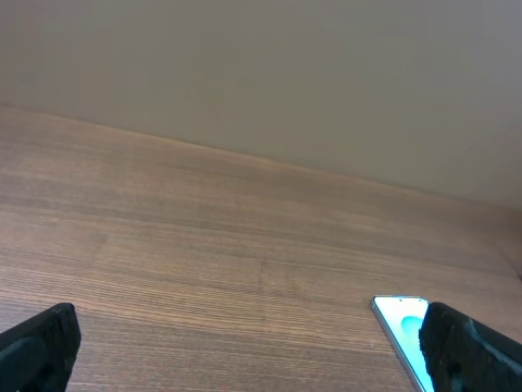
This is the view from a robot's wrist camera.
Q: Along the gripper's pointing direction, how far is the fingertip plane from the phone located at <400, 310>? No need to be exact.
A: 0.21 m
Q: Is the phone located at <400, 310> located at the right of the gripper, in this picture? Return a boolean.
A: true
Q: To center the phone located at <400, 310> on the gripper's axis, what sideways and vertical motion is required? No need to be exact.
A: right 0.15 m, down 0.19 m
